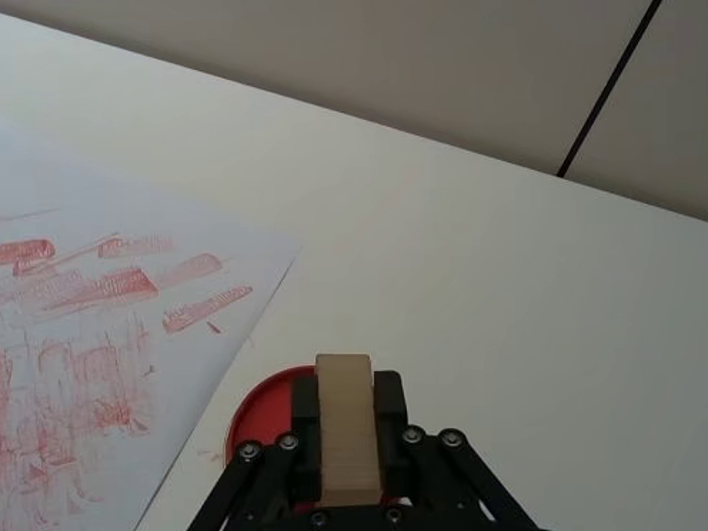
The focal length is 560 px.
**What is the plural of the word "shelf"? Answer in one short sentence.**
The plural of "shelf" is "shelves".

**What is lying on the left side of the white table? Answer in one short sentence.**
A sheet of white paper with red marks is lying on the left side of the table.

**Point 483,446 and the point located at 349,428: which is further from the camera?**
Point 483,446.

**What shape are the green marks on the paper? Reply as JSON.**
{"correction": "The marks on the paper are red, not green.", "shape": "mostly streaks and smudges"}

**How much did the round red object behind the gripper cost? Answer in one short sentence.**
I can't tell from the photo what the round red object cost.

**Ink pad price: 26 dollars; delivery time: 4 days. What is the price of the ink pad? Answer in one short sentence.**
The ink pad costs 26 dollars.

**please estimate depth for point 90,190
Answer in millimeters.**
279 millimeters.

